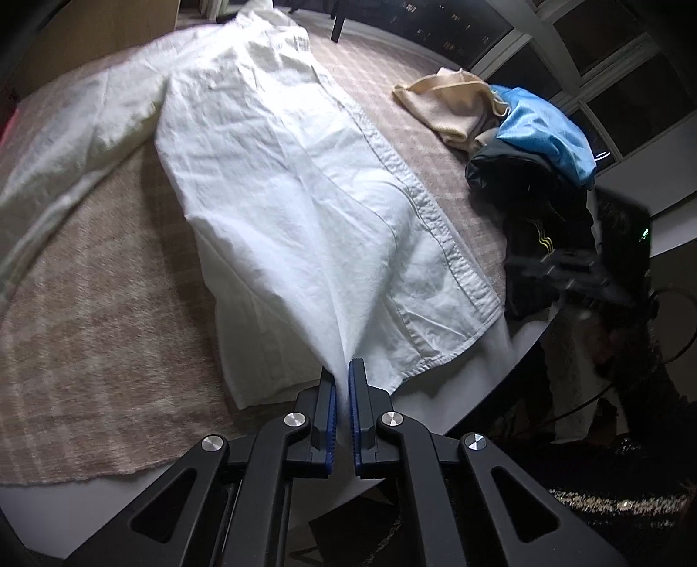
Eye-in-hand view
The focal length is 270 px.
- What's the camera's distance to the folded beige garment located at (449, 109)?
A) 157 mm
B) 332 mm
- B
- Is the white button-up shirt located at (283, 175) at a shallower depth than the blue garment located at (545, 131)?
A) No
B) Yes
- B
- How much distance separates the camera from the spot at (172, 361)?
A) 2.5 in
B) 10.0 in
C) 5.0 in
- C
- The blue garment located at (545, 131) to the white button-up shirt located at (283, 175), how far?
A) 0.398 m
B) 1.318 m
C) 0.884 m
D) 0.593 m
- A
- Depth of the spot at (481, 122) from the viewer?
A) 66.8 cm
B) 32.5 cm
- B
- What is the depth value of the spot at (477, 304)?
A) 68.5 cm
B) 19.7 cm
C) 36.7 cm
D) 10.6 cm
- B
